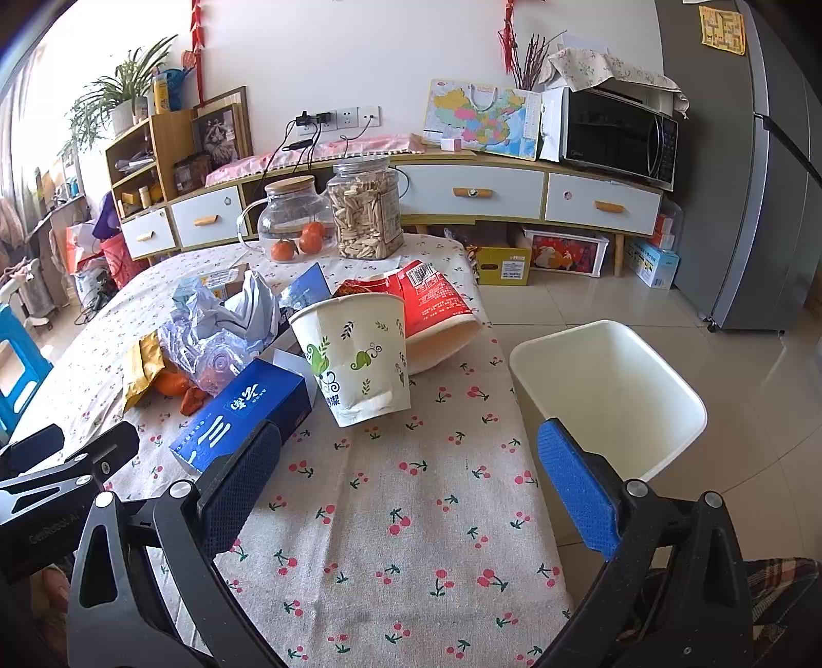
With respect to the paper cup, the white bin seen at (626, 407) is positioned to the right in the frame.
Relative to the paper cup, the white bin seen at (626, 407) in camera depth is farther.
